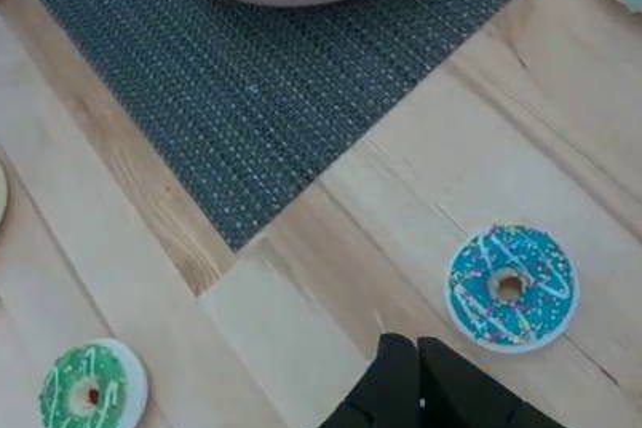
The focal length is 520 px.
In a mirror-image copy of this picture, where would the small teal donut seen at (511, 281) be relative to the small green donut seen at (96, 380): right or left?
a: left
b: right
a
Which way would a fan aimed from the small green donut seen at (96, 380) at the small teal donut seen at (511, 281) push the air, right or left as seen by the camera?
a: left
b: right
b
Reading the picture as a north-up map, is the small green donut seen at (96, 380) further south than the small teal donut seen at (511, 281)?
a: no
b: yes
b
